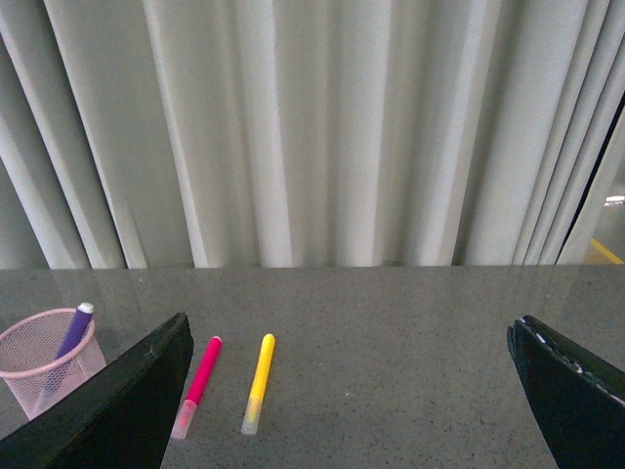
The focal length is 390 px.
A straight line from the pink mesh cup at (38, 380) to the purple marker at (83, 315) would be 6.7 cm long.
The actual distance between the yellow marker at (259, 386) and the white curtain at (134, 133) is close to 41.2 cm.
